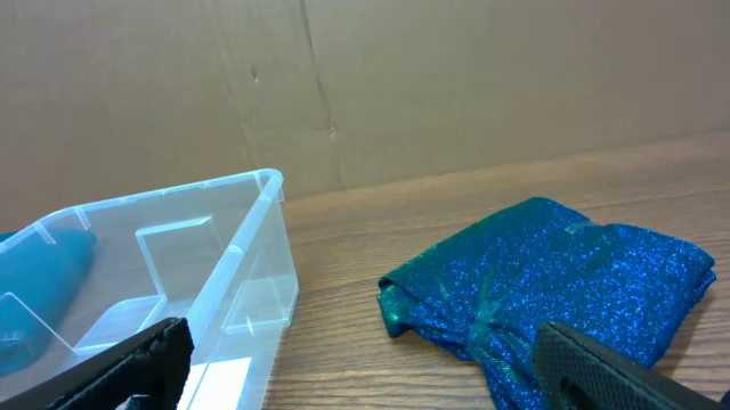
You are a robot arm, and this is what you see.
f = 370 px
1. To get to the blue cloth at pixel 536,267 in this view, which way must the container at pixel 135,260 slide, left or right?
Right.
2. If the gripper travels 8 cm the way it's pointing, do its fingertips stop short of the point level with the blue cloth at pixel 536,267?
Yes.
